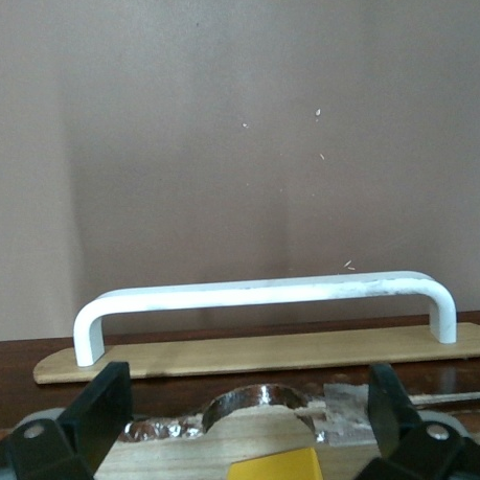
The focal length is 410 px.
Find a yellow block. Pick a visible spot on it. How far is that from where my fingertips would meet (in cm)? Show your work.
Where the fingertips would meet: at (249, 386), depth ≈ 16.4 cm
Yellow block: at (274, 465), depth ≈ 17.3 cm
Ahead = object depth − fingertip depth = 17.3 − 16.4 = 0.9 cm
Right of the fingertips ≈ 1.0 cm
Down from the fingertips ≈ 3.7 cm
Straight-line distance = √(ahead² + right² + down²) = √(0.9² + 1.0² + 3.7²) = 3.9 cm
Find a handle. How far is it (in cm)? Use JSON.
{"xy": [260, 295], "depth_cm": 20.3}
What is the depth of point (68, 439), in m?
0.110
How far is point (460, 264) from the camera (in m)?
0.328
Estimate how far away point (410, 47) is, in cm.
28.9
